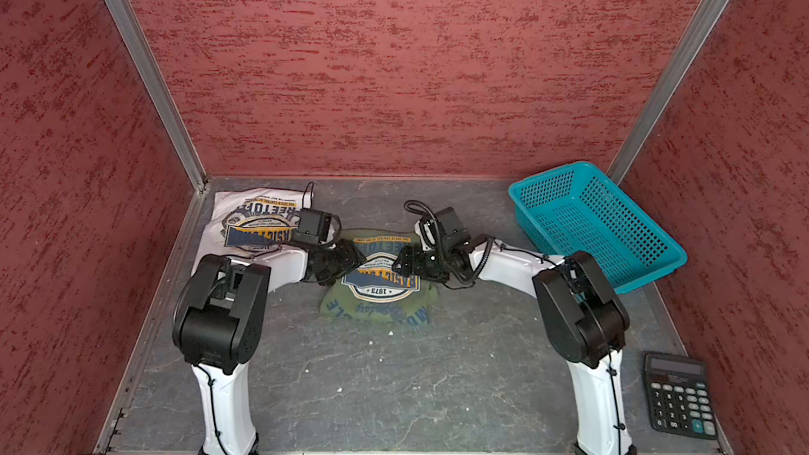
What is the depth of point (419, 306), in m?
0.941
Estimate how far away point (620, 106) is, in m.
1.096
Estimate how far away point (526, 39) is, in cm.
94.7
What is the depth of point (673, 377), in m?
0.864
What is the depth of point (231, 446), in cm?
62.1
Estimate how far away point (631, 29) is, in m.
0.936
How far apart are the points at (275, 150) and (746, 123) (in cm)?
106.3
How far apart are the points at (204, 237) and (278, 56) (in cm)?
46.8
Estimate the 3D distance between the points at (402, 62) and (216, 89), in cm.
45.6
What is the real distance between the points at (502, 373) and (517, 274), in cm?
32.9
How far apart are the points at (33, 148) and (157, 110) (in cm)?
40.6
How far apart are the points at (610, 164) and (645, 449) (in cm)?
74.9
